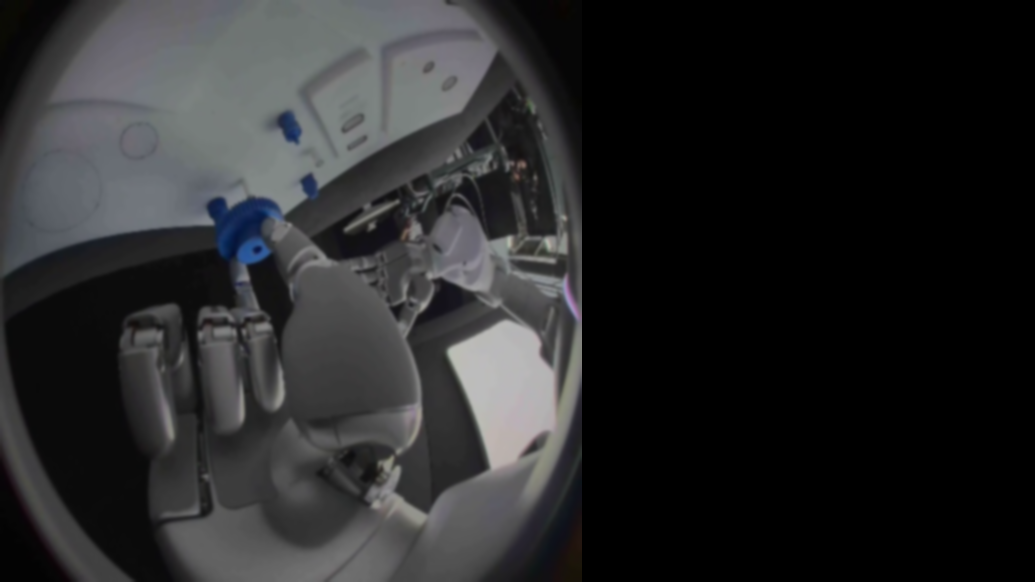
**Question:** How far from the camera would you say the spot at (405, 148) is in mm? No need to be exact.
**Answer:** 217 millimetres.

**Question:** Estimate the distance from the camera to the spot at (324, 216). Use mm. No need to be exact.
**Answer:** 487 millimetres.

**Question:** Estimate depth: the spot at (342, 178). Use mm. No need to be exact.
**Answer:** 275 millimetres.

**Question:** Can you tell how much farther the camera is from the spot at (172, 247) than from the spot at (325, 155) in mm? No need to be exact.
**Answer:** 27 millimetres.

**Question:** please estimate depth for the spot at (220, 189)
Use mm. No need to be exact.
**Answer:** 149 millimetres.

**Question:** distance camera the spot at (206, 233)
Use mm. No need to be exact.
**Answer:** 226 millimetres.

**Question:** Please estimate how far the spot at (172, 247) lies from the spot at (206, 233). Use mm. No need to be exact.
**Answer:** 54 millimetres.

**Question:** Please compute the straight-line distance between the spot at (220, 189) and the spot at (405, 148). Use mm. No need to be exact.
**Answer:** 333 millimetres.

